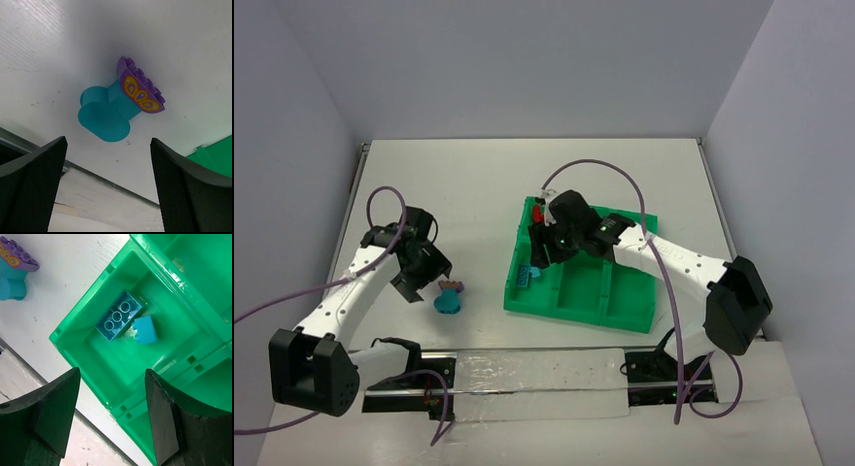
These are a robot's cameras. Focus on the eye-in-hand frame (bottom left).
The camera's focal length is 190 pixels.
real length of the blue brick seen at <118, 321>?
Answer: 6.3 cm end to end.
Planning a pinch grasp on the blue brick seen at <118, 321>: how wide is it?
Answer: Somewhere near 3.0 cm.
